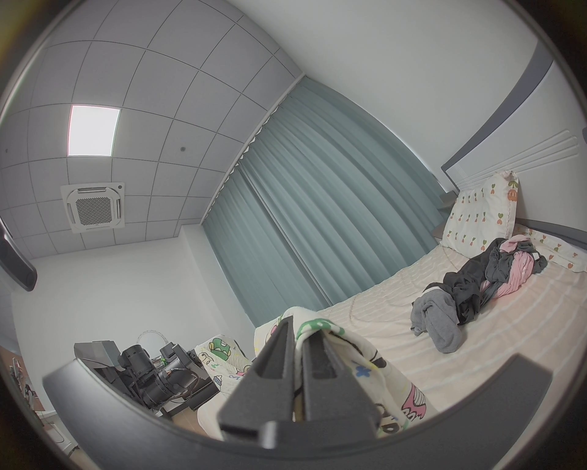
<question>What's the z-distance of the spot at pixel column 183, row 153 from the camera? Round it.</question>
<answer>It's roughly 172 cm from the lens.</answer>
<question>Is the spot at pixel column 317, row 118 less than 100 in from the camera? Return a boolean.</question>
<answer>true</answer>
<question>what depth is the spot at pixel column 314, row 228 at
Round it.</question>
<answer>The depth is 183 cm.</answer>
